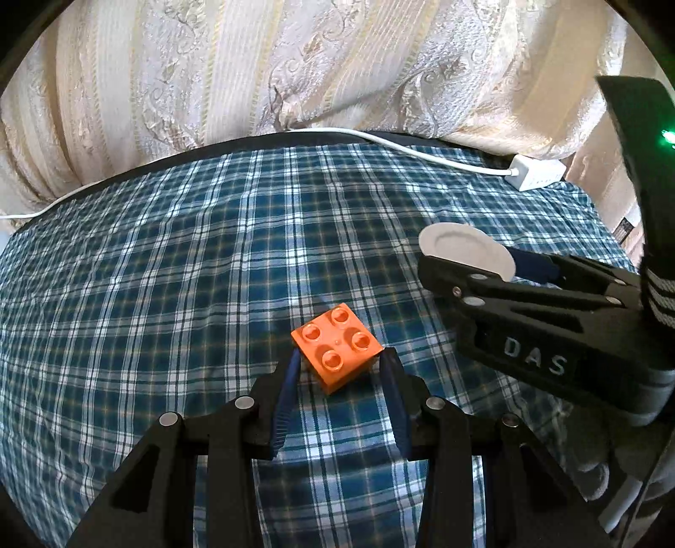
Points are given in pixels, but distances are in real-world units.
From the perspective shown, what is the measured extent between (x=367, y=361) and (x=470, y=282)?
5.8 centimetres

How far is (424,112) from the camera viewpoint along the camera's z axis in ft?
0.821

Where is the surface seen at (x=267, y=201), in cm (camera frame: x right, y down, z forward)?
(-6.0, -7.2, 20.7)

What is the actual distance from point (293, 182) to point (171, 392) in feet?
0.653

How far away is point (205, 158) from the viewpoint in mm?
258

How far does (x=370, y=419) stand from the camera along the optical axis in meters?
0.116

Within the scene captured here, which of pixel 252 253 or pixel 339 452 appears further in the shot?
pixel 252 253

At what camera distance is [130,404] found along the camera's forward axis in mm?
103

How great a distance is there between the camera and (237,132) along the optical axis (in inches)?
10.80

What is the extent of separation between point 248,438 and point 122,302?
0.155m

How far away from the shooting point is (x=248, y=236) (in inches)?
7.17

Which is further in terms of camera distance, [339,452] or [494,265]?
[494,265]

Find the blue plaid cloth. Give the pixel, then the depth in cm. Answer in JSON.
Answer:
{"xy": [169, 274], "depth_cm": 15.8}

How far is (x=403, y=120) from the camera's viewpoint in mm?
274

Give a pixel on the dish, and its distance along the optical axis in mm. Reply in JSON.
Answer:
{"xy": [464, 249], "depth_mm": 150}

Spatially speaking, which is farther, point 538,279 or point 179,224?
point 179,224

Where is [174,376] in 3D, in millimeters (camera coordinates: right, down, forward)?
(-92, 50, 118)

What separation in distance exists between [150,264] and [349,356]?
0.544ft

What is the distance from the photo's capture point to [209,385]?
0.388ft

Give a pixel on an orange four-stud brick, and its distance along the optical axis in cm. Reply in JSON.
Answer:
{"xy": [336, 348], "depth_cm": 11.3}
